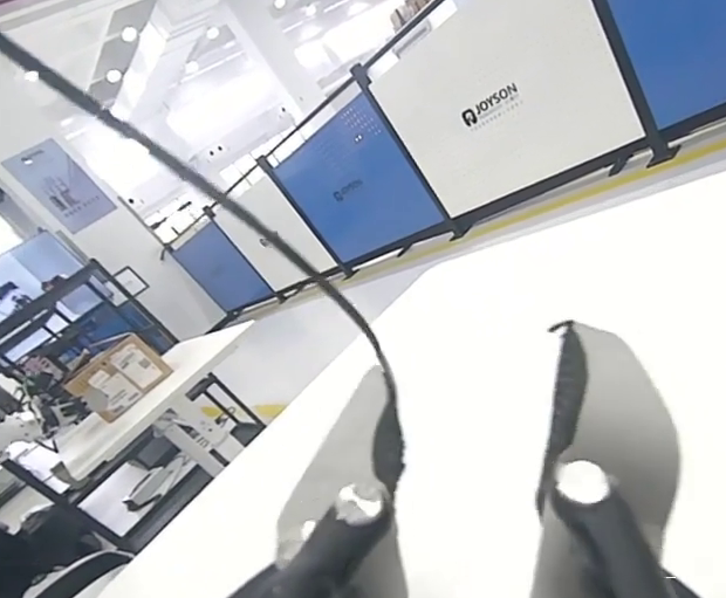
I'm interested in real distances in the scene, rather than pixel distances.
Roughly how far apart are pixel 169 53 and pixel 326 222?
469.8 centimetres

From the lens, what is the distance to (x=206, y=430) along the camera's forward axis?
160.5cm

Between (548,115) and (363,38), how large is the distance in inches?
211.71

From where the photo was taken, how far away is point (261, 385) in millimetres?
3226

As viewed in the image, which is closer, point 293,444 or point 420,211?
point 293,444

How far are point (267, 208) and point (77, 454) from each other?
305.2cm

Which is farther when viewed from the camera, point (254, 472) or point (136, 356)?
point (136, 356)

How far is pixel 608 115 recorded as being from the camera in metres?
2.414

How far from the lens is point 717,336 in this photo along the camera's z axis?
27.2cm

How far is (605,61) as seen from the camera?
7.513ft

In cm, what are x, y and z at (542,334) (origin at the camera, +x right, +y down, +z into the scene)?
(15.1, 2.9, 40.8)

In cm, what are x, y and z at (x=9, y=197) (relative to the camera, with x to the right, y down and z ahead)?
(-276.0, -74.6, 519.6)

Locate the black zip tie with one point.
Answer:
(190, 176)

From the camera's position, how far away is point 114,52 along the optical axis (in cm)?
777.7

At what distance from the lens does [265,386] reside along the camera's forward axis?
3.165 meters

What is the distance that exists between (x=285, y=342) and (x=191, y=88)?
4937 mm

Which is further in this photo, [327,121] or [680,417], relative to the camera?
[327,121]

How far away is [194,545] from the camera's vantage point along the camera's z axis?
50.1cm
